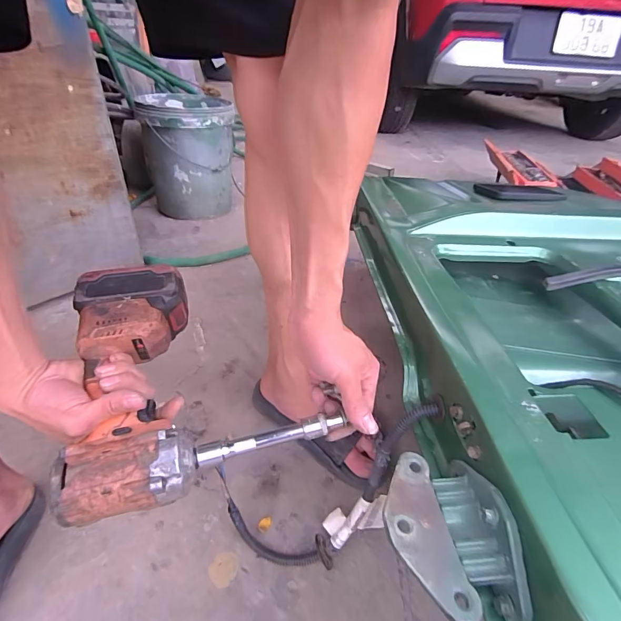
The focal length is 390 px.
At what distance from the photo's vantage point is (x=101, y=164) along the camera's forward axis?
84.9 centimetres

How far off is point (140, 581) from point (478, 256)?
69.6cm

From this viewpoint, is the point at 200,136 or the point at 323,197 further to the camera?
the point at 200,136

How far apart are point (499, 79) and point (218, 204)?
170.0cm

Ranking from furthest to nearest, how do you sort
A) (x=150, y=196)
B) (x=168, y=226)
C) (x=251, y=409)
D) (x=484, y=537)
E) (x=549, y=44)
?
(x=549, y=44)
(x=150, y=196)
(x=168, y=226)
(x=251, y=409)
(x=484, y=537)

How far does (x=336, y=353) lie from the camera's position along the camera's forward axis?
36.1 cm

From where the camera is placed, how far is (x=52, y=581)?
491 mm

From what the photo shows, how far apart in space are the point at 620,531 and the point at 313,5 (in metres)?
0.450

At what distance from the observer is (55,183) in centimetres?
81.8

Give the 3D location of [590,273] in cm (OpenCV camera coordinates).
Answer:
(42.1, -5.6, 58.4)

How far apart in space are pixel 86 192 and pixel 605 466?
1006 millimetres

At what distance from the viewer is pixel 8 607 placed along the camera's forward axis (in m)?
0.468

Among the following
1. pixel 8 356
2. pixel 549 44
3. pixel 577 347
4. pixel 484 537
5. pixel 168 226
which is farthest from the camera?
pixel 549 44

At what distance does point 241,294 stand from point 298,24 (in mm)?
746

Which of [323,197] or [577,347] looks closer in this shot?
[323,197]

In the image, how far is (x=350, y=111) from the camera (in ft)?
1.003

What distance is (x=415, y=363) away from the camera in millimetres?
473

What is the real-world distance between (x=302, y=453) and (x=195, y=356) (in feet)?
1.046

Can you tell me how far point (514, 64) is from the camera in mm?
2033

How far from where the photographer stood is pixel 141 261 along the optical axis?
3.382 feet

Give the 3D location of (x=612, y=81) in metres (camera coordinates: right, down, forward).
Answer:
(1.669, -1.265, 2.146)

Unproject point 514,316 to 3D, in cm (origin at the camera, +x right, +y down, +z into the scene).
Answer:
(31.7, 0.9, 60.3)

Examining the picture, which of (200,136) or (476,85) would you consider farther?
(476,85)
